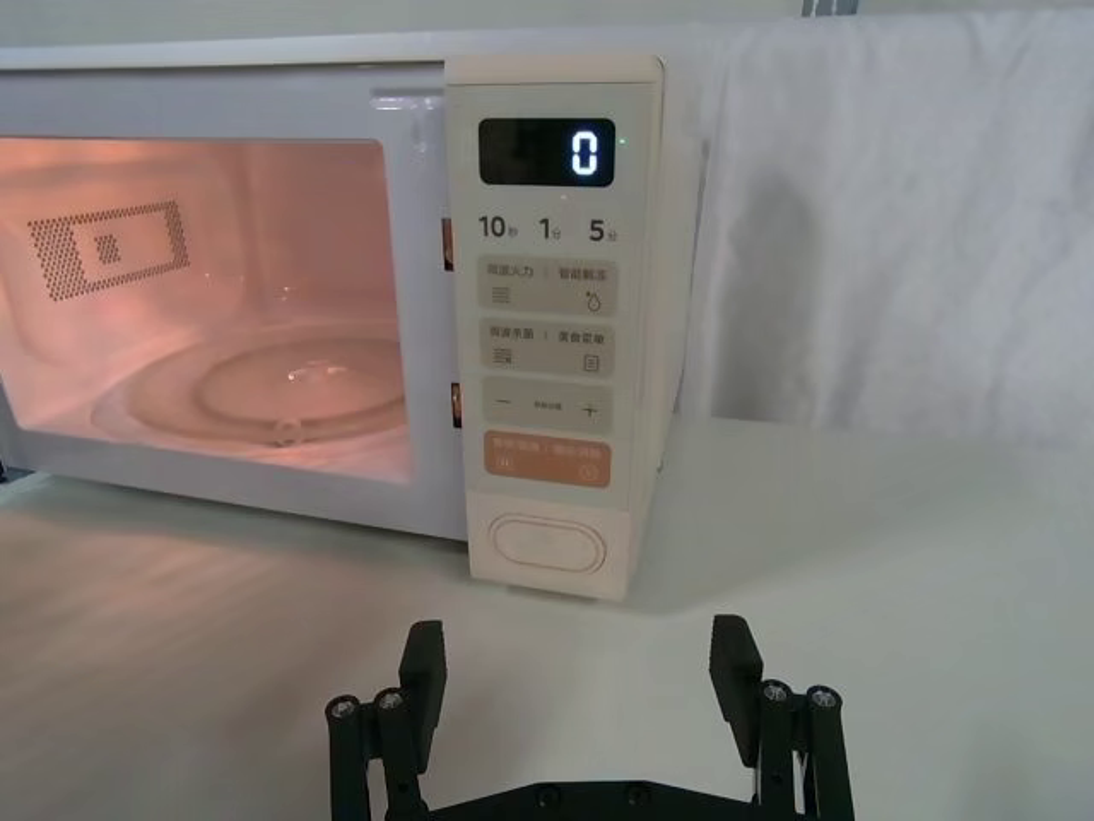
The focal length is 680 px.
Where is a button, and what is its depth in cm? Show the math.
Location: (530, 539)
Endpoints: (490, 535), (603, 552)
Size in pixels = sqrt((603 - 490)^2 + (552 - 535)^2) = 114 px
Actual size: about 5.6 cm
Depth = focal length * actual size / size in pixels = 680 * 5.6 / 114 = 33.4 cm
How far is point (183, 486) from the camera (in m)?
0.412
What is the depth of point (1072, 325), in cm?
54.6
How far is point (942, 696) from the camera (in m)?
0.294
